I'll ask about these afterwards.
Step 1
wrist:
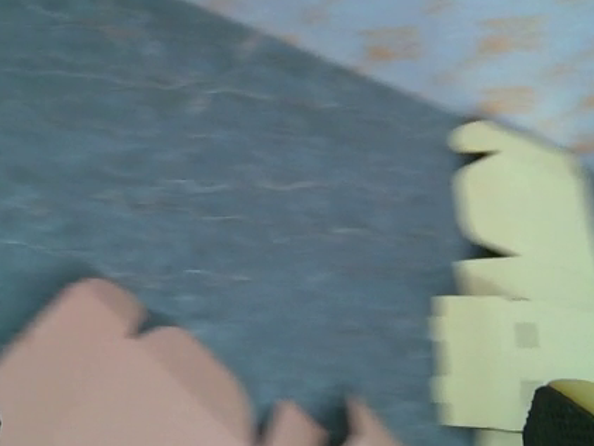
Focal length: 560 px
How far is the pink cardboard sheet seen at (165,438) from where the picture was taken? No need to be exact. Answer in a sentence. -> That's 29cm.
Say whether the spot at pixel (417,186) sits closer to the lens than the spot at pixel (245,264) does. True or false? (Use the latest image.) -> false
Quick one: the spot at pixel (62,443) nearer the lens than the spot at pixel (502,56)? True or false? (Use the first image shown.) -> true
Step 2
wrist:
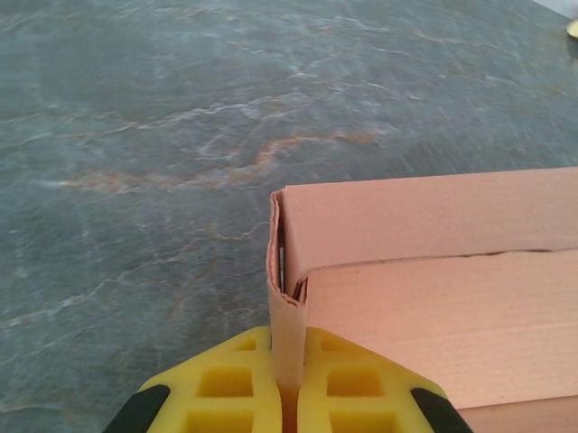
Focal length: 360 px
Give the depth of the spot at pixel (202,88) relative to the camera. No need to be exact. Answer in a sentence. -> The camera is 19cm from the spot at pixel (202,88).
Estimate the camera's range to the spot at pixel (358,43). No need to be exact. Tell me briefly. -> Close to 25cm.
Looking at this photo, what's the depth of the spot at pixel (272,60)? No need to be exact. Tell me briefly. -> 21cm from the camera.
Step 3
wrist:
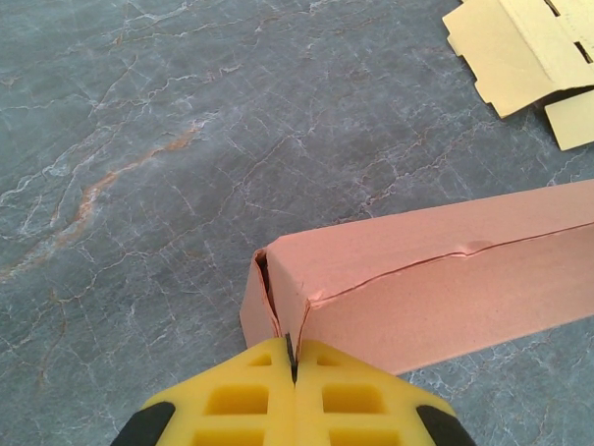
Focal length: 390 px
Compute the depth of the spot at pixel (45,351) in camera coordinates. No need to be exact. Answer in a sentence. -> The spot at pixel (45,351) sits about 18cm away.
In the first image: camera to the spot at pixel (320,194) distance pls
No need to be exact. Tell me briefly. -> Somewhere near 42cm.
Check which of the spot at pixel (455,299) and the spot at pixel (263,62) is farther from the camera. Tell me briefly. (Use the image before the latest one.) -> The spot at pixel (263,62), by depth.
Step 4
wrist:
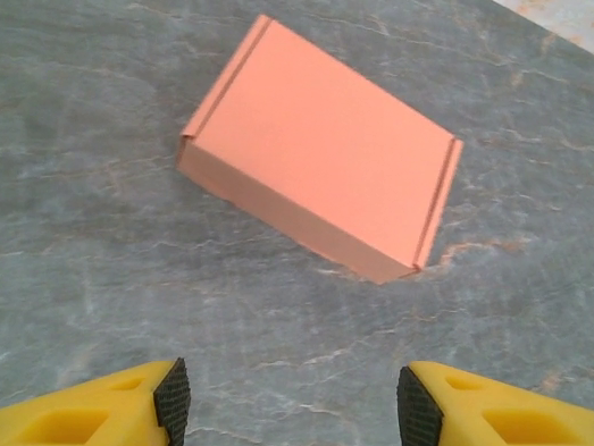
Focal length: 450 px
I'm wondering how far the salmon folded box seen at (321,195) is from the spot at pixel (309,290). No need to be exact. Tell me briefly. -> Roughly 6cm.
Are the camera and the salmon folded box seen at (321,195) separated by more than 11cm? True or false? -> true
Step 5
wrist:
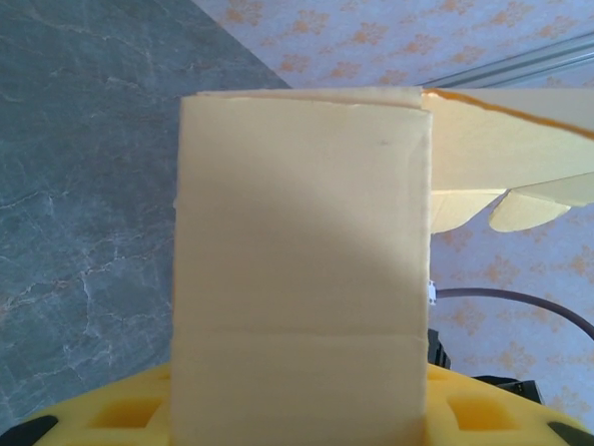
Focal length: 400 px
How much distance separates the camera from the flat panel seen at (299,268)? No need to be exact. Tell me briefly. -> Estimated at 6cm.
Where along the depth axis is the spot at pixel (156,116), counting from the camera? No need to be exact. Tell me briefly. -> Somewhere near 38cm.
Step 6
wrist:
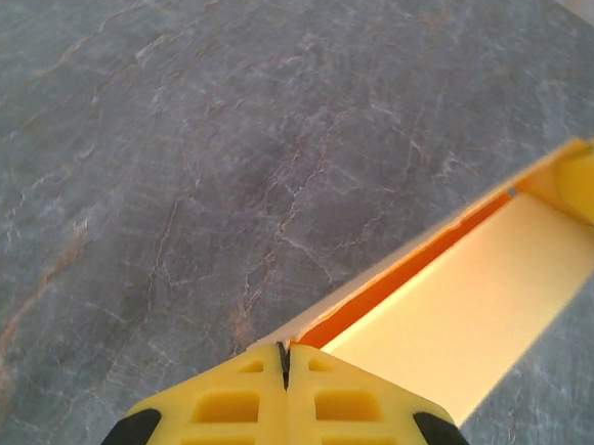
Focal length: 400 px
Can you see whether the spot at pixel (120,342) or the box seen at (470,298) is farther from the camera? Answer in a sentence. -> My answer is the spot at pixel (120,342).
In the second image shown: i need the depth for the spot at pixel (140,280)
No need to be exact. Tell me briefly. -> About 14cm.
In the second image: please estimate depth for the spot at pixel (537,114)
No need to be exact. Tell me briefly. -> Estimated at 29cm.
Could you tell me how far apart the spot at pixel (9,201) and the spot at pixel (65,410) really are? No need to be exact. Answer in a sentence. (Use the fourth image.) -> My estimate is 20cm.
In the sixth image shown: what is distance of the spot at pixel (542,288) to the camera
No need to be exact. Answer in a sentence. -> The camera is 15cm from the spot at pixel (542,288).
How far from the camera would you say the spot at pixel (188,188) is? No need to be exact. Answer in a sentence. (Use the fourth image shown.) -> I'd say 26cm.
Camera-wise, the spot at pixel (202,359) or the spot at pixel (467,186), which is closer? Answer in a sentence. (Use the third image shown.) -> The closer one is the spot at pixel (202,359).
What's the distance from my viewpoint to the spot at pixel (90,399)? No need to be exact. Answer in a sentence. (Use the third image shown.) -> It's about 17cm away.
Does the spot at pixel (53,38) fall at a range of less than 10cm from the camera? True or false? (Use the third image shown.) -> false
